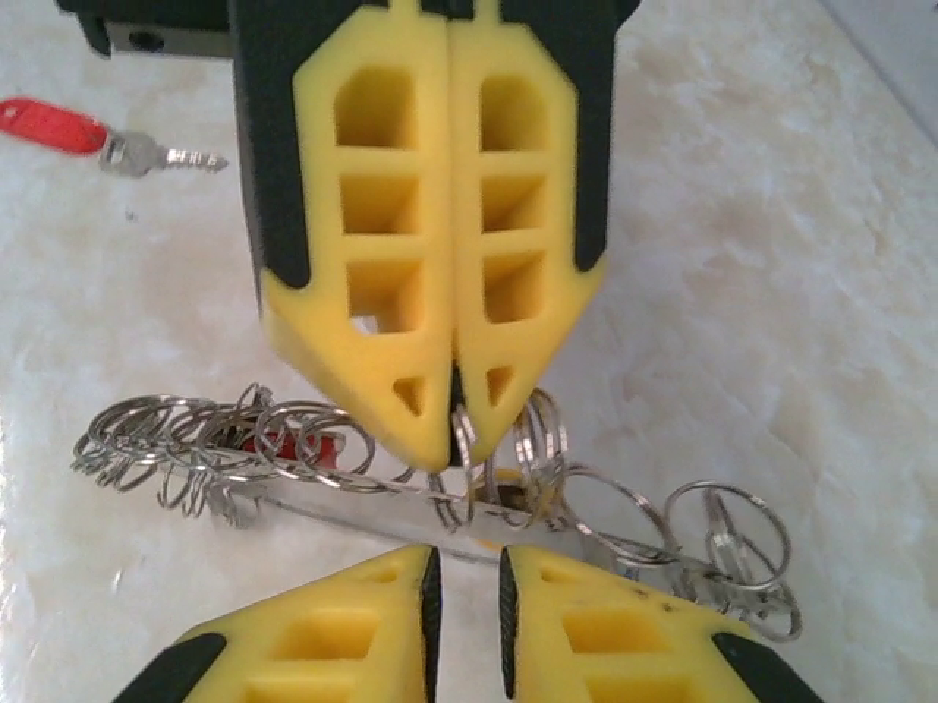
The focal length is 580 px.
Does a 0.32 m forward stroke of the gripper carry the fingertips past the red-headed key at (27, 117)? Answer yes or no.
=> Yes.
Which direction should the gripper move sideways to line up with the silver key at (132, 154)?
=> Left.
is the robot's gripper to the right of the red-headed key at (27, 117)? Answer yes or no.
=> Yes.
